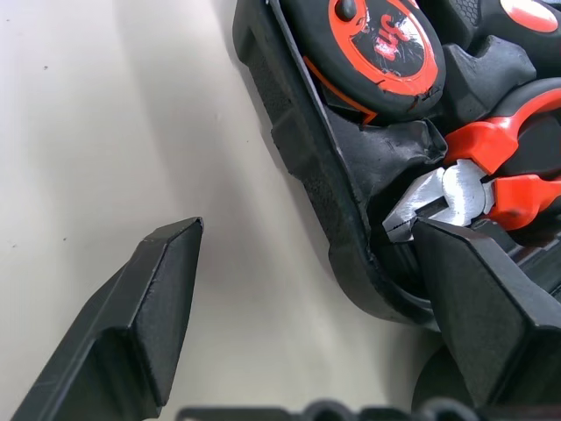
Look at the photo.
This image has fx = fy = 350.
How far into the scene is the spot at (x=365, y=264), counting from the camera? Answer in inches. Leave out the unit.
3.8
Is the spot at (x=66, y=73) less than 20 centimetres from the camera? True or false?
True
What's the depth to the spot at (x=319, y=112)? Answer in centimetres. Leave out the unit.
9.7
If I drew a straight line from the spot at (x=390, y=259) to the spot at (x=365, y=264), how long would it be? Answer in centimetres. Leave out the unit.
1.2
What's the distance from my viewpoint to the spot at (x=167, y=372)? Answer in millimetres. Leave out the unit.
71
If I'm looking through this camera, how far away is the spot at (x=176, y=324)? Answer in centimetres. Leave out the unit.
7.7
